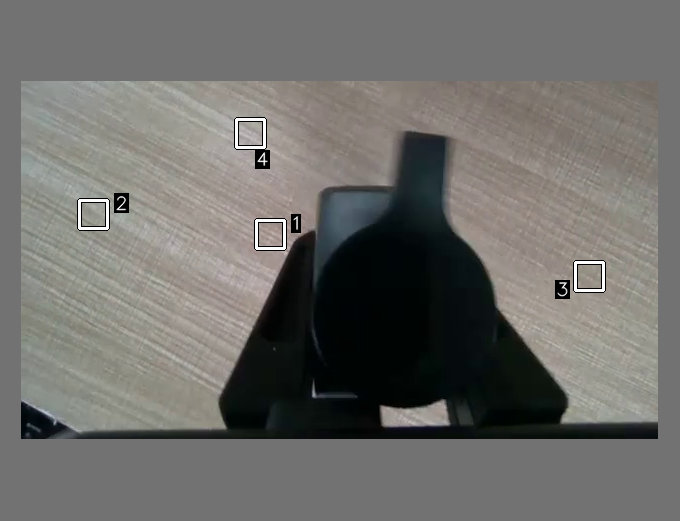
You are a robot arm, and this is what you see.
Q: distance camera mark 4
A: 192 millimeters.
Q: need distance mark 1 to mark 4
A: 62 millimeters.
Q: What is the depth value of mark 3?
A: 183 millimeters.
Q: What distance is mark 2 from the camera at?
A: 189 millimeters.
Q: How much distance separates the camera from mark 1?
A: 188 millimeters.
